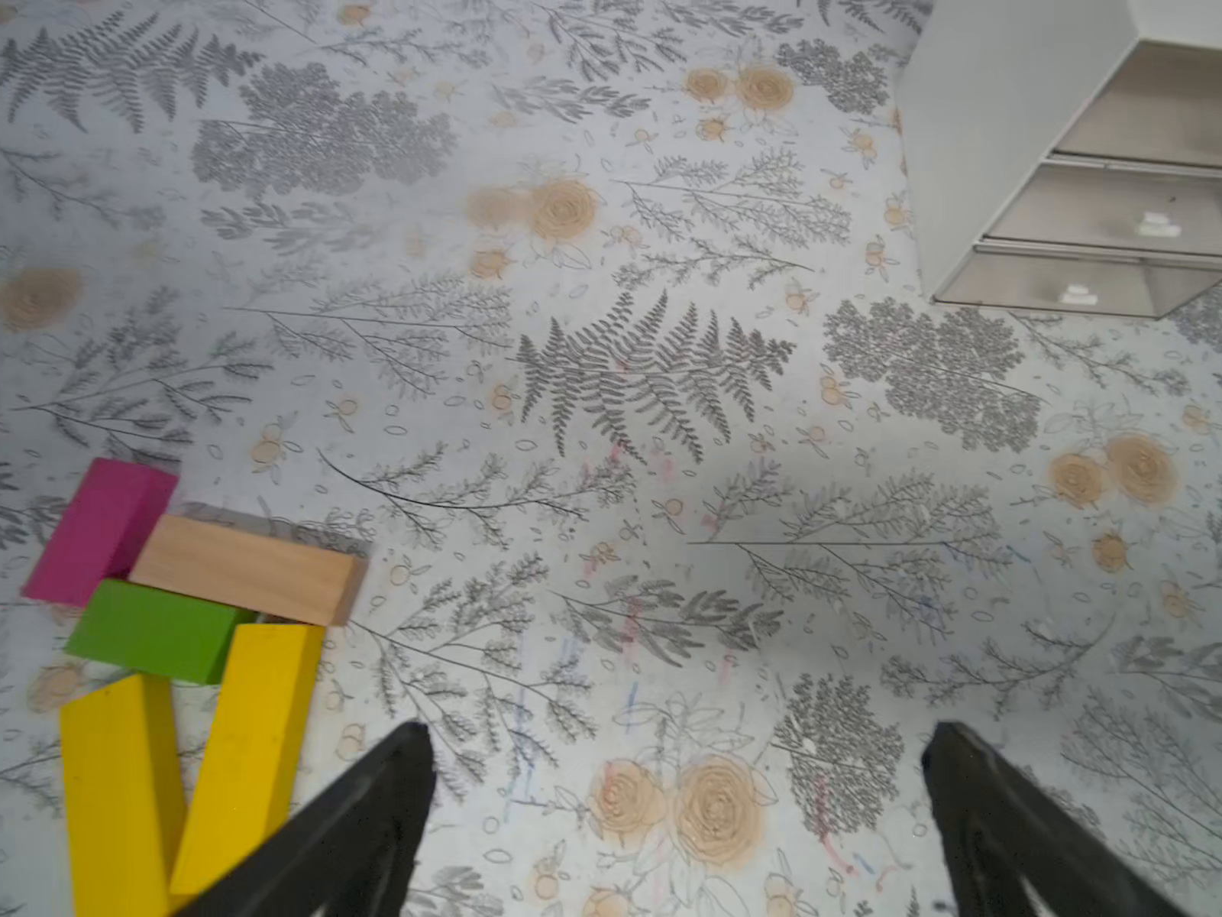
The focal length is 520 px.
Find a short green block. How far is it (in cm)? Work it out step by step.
Position in the image: (155, 632)
Edges: (83, 614), (228, 649)
Span in pixels = √((228 - 83)² + (649 - 614)²) = 149 px
Actual span ≈ 6.5 cm
Depth = focal length × actual span / span in pixels = 520 × 6.5 / 149 = 22.7 cm
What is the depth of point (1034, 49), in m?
0.230
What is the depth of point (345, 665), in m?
0.233
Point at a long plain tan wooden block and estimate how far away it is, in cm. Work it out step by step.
Position in the image: (292, 581)
Edges: (144, 547), (354, 595)
Span in pixels = √((354 - 144)² + (595 - 547)²) = 215 px
Actual span ≈ 9.7 cm
Depth = focal length × actual span / span in pixels = 520 × 9.7 / 215 = 23.5 cm
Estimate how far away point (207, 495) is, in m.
0.252
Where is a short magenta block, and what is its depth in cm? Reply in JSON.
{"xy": [124, 491], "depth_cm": 23.8}
